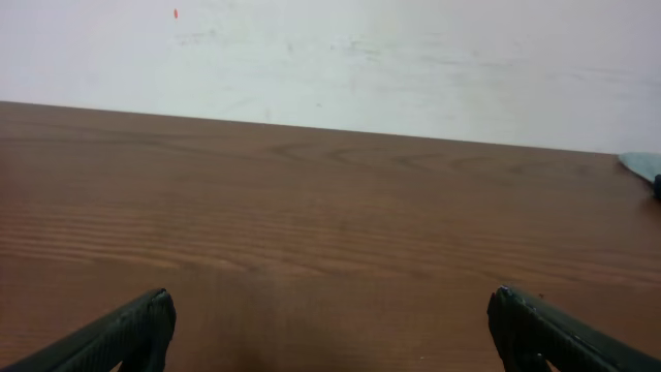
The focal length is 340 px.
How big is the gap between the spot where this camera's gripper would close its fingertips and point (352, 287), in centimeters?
22.6

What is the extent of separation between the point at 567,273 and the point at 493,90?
0.35 metres

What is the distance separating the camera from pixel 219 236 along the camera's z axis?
34.9cm

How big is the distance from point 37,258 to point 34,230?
4.4 cm

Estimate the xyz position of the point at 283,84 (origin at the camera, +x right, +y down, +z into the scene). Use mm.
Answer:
(-84, -173, 565)

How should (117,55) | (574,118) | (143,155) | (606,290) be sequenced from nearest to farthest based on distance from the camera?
(606,290) < (143,155) < (117,55) < (574,118)

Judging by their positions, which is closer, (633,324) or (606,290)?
(633,324)

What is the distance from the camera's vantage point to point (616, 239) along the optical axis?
0.43 metres

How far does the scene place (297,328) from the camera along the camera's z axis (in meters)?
0.27

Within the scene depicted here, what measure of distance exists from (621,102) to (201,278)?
2.503 feet

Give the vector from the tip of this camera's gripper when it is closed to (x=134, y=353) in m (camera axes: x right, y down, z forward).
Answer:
(-0.049, 0.008, -0.013)

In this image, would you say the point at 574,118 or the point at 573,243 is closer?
the point at 573,243

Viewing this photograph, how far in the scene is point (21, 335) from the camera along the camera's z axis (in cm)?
24.1

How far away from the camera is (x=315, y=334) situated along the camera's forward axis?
0.880 ft

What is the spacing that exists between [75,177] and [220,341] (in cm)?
30.8

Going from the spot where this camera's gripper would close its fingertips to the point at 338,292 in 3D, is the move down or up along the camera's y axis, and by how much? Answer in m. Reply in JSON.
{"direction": "down", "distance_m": 0.063}

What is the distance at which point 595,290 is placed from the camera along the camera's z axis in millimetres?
345

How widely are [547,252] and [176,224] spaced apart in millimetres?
421

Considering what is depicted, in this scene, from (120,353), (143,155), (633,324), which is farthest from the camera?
(143,155)

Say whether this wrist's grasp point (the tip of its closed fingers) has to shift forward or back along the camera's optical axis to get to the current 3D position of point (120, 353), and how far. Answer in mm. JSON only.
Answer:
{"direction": "back", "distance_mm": 21}

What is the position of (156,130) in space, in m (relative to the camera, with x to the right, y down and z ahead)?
(-0.285, -0.090, 0.537)

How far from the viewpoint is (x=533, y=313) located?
2.98 inches

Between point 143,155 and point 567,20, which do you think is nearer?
point 143,155

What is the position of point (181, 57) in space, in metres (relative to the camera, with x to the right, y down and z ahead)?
(-0.244, -0.208, 0.535)

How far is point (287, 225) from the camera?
1.233ft

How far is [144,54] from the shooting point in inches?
20.86

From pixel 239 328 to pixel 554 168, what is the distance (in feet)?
1.91
